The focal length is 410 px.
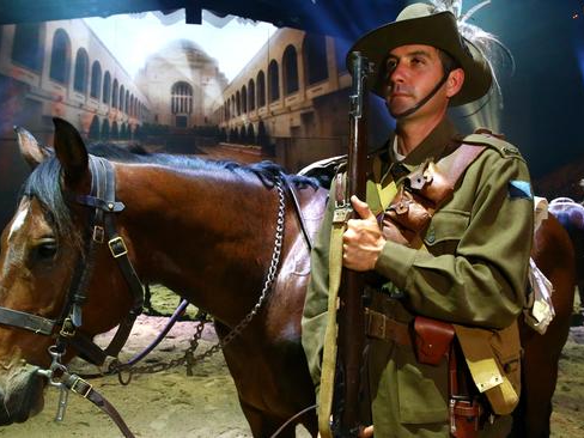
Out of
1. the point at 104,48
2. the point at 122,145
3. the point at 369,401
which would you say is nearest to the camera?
the point at 369,401

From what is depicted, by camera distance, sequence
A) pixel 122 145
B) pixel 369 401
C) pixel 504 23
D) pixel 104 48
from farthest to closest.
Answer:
pixel 504 23 → pixel 104 48 → pixel 122 145 → pixel 369 401

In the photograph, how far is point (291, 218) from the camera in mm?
2076

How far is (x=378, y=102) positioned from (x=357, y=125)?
10.9m

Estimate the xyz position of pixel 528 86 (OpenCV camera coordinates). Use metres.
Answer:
(8.10, -4.55, 14.61)

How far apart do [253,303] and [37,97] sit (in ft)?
38.7

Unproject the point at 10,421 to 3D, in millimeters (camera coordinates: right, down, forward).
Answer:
(-974, 701, 1359)

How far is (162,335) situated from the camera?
2081 millimetres

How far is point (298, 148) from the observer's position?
39.0 feet

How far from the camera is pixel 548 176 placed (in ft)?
45.2

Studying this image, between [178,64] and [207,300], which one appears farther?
[178,64]

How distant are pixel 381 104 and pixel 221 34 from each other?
478 centimetres

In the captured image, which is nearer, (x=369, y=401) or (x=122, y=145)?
(x=369, y=401)

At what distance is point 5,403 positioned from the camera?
4.41ft

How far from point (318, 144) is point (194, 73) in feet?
13.0

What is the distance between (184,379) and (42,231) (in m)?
3.74

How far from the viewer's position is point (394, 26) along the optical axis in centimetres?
147

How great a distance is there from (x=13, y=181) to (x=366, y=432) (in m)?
13.4

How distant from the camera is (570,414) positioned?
415cm

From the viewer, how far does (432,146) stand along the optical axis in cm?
147

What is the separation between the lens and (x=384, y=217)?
1.40 metres

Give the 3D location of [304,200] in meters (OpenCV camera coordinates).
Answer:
(0.06, -0.10, 2.18)

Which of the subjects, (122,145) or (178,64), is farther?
(178,64)
